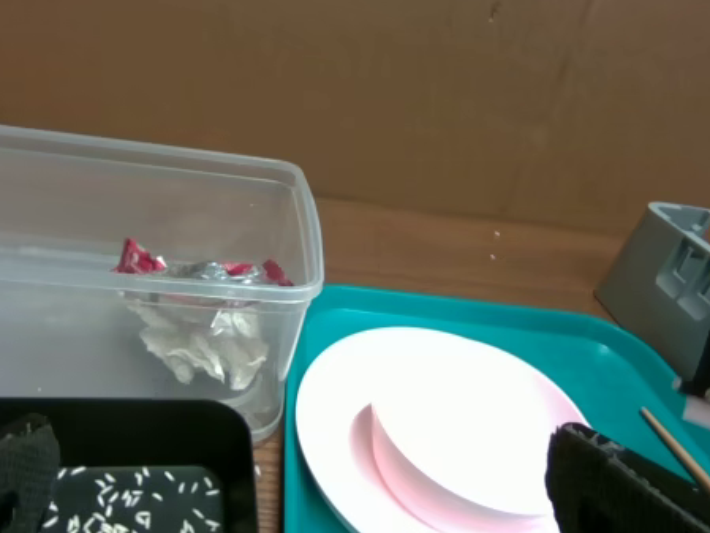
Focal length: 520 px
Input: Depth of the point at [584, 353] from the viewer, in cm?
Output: roughly 45 cm
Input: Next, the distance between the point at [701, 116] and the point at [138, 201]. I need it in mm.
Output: roughly 634 mm
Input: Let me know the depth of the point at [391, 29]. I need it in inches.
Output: roughly 21 in
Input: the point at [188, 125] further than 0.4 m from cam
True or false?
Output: true
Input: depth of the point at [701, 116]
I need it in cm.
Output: roughly 63 cm
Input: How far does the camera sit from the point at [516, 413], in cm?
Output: roughly 30 cm
